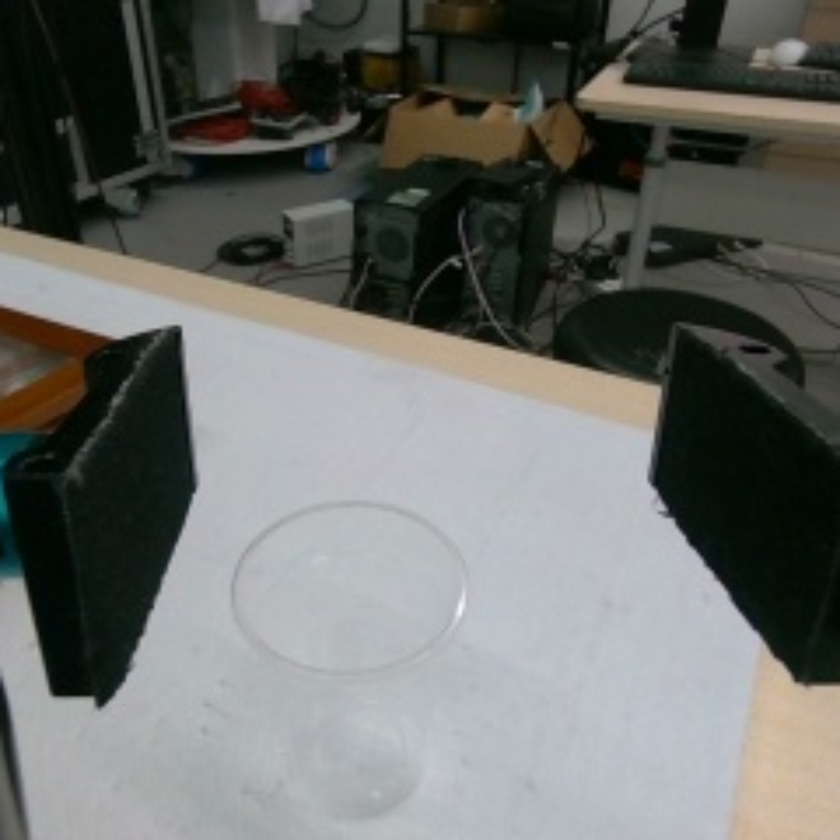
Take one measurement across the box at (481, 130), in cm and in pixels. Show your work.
True size ≈ 67.0 cm
Opposite edges: (390, 129), (583, 132)
Size in pixels = √((583 − 390)² + (132 − 129)²) = 193 px
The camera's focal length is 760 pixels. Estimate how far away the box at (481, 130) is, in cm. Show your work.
Depth = focal length × true size / size in pixels = 760 × 67.0 / 193 = 263.8 cm
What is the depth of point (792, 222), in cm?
162.7
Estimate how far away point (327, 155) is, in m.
3.02
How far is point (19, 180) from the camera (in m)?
1.55
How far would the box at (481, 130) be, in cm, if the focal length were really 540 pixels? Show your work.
Depth = focal length × true size / size in pixels = 540 × 67.0 / 193 = 187.5 cm
